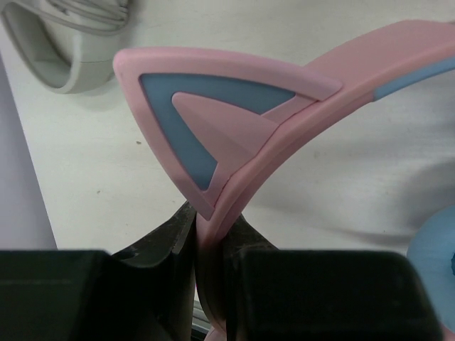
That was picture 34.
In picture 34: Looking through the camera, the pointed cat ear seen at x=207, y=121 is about 7.4 cm away.
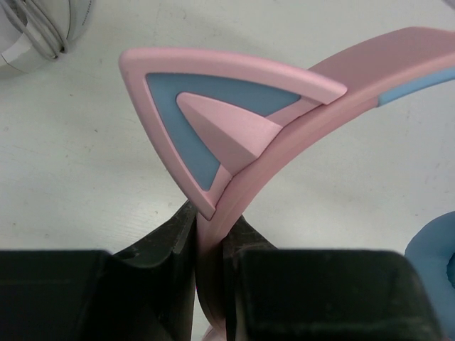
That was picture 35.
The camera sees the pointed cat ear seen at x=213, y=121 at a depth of 7.3 cm.
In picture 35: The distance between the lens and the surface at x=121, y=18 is 33.0 cm.
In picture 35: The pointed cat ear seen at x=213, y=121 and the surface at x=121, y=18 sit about 33.1 cm from each other.
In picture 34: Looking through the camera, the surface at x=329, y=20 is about 19.8 cm away.
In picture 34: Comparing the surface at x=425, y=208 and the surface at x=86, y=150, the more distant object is the surface at x=86, y=150.
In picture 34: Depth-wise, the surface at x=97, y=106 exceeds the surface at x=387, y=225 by 12.0 cm.
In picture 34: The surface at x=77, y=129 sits 37.3 cm from the camera.
